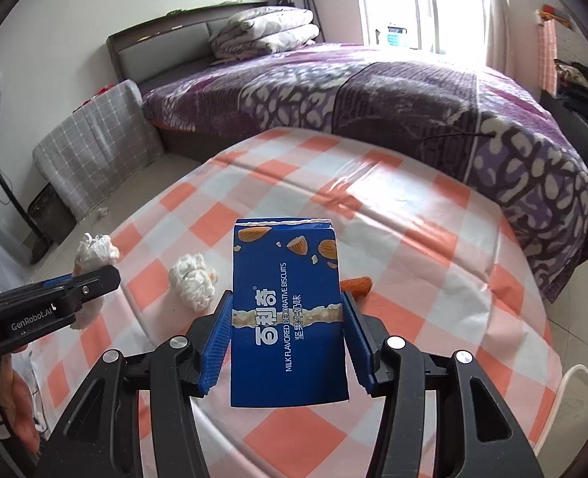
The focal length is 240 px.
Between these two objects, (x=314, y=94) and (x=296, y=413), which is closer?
(x=296, y=413)

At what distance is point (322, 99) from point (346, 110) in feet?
0.198

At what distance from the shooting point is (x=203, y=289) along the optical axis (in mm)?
200

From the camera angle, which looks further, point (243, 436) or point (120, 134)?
point (120, 134)

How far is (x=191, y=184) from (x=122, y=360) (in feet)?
1.120

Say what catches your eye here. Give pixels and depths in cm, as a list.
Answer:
- table [405,224]: 23.7 cm
- crumpled white paper ball [194,280]: 19.7 cm
- blue biscuit box [286,318]: 10.8 cm

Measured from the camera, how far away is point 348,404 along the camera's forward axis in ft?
0.471

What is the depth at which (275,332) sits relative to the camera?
0.345 feet

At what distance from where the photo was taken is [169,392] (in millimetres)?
50

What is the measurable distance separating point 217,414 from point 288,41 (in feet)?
5.953

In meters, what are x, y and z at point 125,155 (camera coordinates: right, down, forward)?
(-0.897, -0.447, 0.991)

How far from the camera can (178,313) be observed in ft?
0.701

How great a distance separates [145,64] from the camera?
1.022m

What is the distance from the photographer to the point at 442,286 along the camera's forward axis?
185mm

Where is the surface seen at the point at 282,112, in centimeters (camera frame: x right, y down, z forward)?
(-2.3, -27.9, 48.0)

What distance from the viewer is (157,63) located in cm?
108.7

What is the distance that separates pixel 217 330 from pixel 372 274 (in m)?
0.161

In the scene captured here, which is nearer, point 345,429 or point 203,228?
point 345,429
